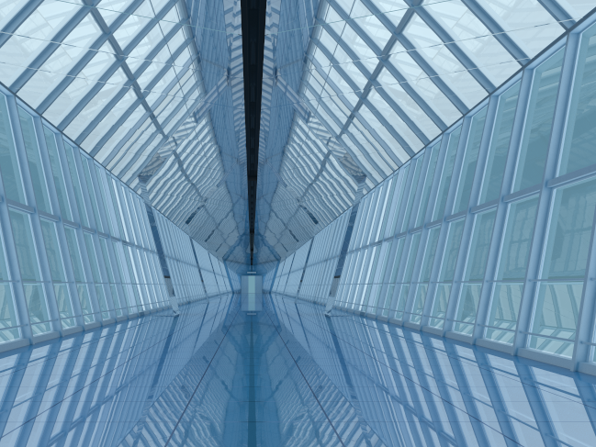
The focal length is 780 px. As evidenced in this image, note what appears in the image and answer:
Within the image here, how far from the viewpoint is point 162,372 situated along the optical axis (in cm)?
876

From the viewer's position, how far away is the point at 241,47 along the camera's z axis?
9003mm

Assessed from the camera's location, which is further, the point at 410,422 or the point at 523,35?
the point at 523,35

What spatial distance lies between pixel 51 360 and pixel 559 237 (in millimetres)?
22722

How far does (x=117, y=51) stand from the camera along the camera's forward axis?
1027cm

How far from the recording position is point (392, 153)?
2154 cm

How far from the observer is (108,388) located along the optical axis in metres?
7.36

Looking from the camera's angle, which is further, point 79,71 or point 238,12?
point 79,71

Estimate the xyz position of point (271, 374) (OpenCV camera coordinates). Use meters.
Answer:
(-0.29, 1.48, 8.65)

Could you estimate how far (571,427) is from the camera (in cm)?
558

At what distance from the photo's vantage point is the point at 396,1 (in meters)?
8.31

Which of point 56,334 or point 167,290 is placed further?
point 167,290

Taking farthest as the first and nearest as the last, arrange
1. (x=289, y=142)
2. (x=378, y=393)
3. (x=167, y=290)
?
1. (x=167, y=290)
2. (x=289, y=142)
3. (x=378, y=393)

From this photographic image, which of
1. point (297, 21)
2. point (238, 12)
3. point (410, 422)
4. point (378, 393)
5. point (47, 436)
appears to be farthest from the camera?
point (297, 21)

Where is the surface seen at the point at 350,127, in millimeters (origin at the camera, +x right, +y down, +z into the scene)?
(1068, -1948, 15876)

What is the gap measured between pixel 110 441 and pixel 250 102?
26.8 feet

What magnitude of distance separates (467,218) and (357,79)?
4.65 metres

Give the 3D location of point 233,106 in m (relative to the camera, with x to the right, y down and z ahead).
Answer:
(-1.02, -1.85, 12.34)

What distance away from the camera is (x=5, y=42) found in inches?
429

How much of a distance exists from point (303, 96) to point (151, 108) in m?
3.16

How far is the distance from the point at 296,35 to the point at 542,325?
21.1 meters

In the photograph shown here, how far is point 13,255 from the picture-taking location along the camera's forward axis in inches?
503

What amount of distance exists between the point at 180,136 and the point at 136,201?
381 inches
